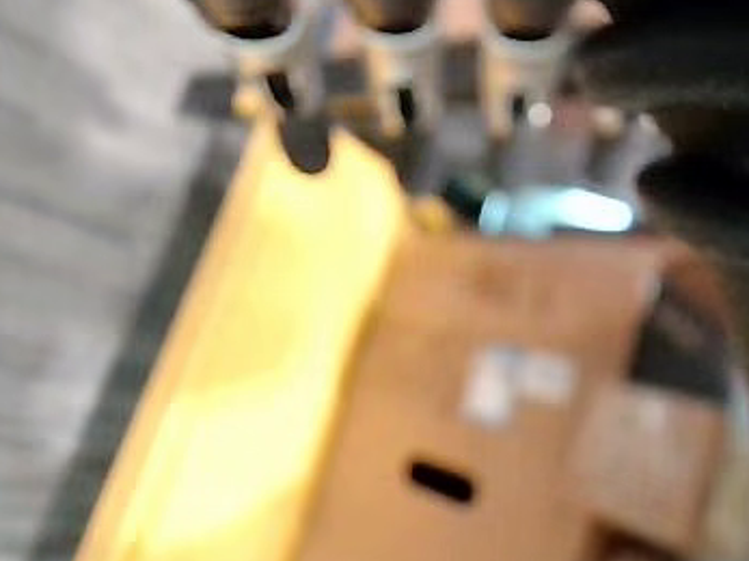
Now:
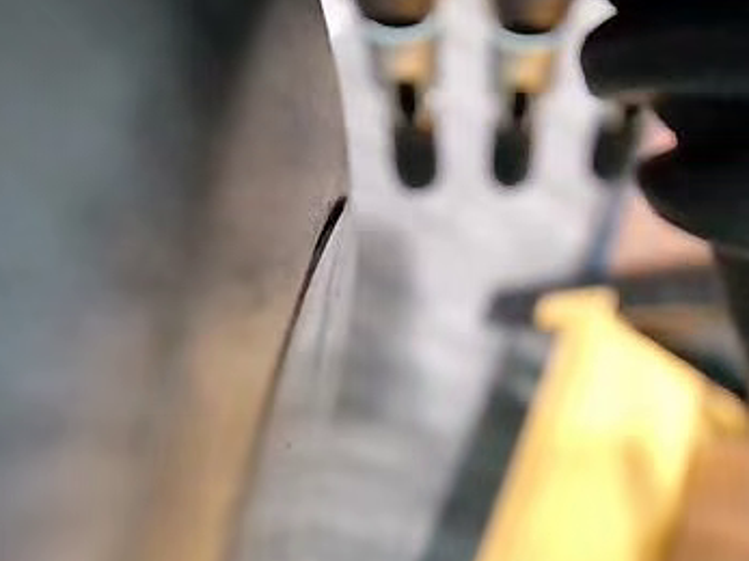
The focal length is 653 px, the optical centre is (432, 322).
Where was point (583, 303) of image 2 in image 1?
hidden
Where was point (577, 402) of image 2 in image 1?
[260, 183]
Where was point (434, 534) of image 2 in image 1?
[128, 326]
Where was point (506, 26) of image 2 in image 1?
on the gripper
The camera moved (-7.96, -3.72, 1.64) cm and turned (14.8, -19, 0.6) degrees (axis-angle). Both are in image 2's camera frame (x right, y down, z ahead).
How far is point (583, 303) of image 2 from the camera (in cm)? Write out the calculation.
Same point in image 1: hidden, so can't triangulate
Estimated depth ≈ 59.5 cm
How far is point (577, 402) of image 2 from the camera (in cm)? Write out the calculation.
Same point in image 1: (260, 183)
Lens distortion: small
With the camera's turn undone = (260, 183) rotated by (-14.8, 19, -0.6) degrees = (482, 357)
Disparity in x = 482 - 577 = -95 px
Pixels from centre = 482 - 432 = 50 px
Depth = (focal length × move right - pixels from centre × move ahead) / disparity = (653 × (-7.96) - 50 × 1.64) / (-95) = (-5197.88 - 82) / (-95) = -5279.88 / (-95) = 55.6 cm
